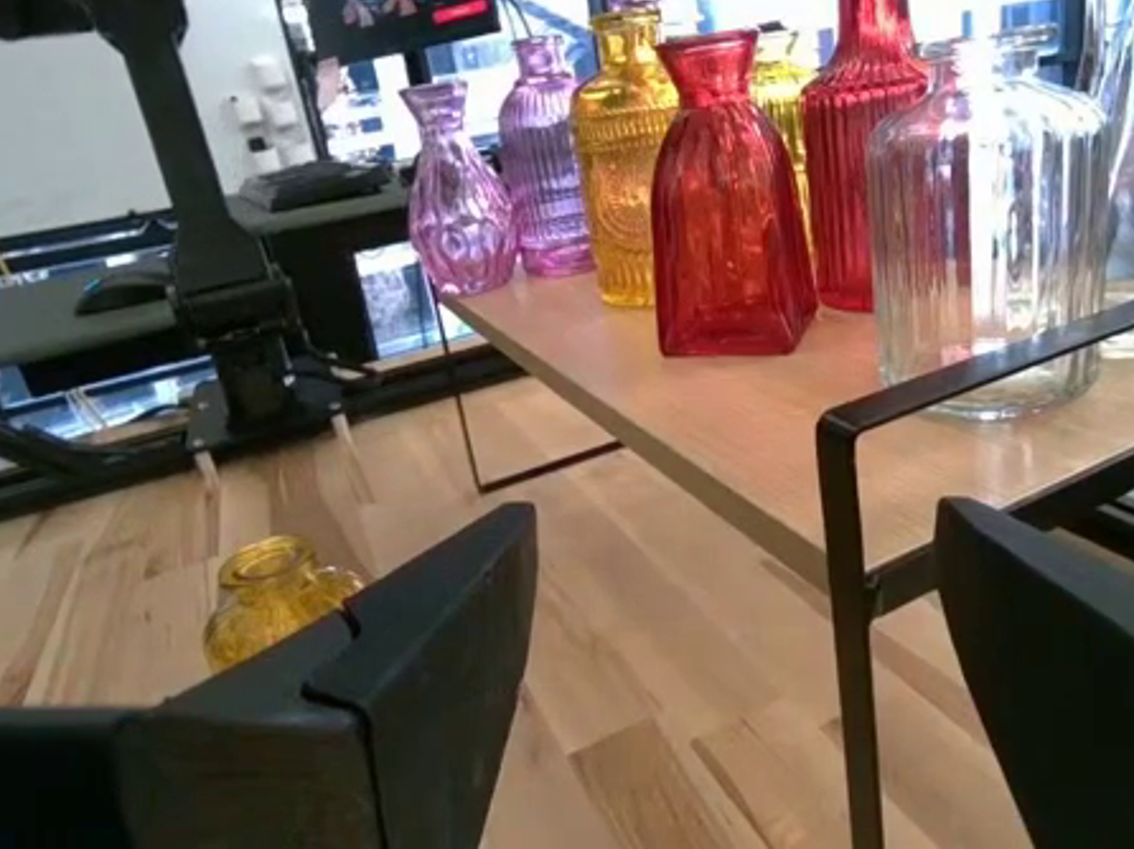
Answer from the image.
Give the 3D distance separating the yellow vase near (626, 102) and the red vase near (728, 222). Looks like 0.102 m.
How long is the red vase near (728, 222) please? My estimate is 0.111 m.
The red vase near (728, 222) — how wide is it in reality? Approximately 0.053 m.
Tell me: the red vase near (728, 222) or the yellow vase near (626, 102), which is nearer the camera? It looks like the red vase is nearer.
